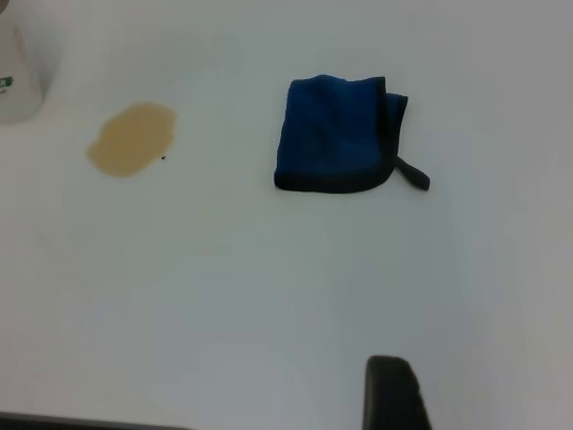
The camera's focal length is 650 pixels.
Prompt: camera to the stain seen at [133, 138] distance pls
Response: roughly 61.8 centimeters

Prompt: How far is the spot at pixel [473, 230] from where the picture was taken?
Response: roughly 54.8 centimeters

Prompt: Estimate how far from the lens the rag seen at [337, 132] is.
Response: roughly 59.5 centimeters

